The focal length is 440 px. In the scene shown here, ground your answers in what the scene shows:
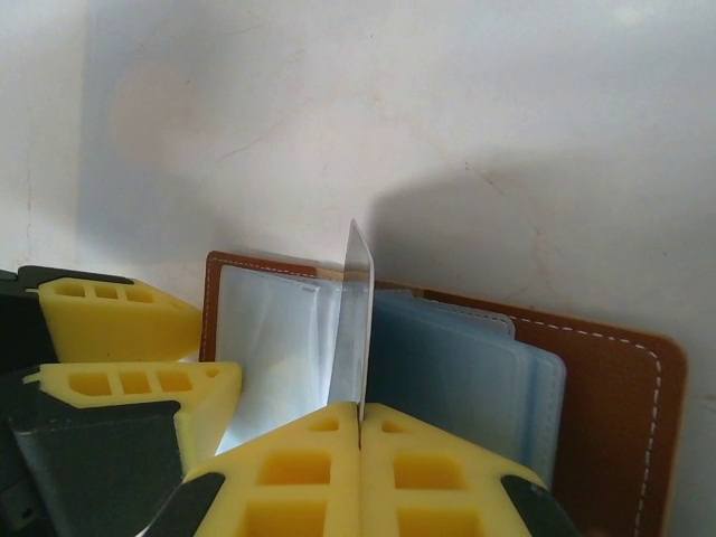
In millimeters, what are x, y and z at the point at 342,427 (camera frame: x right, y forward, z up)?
(-2, 79, -29)

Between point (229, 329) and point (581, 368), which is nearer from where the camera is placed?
point (581, 368)

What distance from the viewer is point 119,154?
23.8 cm

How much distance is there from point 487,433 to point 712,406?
0.042 m

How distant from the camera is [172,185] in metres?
0.203

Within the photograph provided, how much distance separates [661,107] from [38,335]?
192mm

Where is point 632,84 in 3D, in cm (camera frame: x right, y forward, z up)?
(5.6, 8.8, 3.7)

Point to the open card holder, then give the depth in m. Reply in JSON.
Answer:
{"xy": [604, 369], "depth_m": 0.091}

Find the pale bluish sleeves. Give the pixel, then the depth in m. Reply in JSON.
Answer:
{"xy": [464, 358], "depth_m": 0.097}

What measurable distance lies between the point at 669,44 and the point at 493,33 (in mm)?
37

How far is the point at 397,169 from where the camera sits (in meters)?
0.125

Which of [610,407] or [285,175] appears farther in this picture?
[285,175]

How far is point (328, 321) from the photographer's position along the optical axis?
0.447 ft

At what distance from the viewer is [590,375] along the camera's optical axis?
3.65 inches

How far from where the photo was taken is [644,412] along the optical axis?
8.7 cm

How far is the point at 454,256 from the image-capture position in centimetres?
11.5

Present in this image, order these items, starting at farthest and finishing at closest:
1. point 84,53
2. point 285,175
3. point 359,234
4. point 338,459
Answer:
point 84,53
point 285,175
point 359,234
point 338,459

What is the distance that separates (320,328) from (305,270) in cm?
2.2

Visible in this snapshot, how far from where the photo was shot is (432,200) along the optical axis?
11.9cm
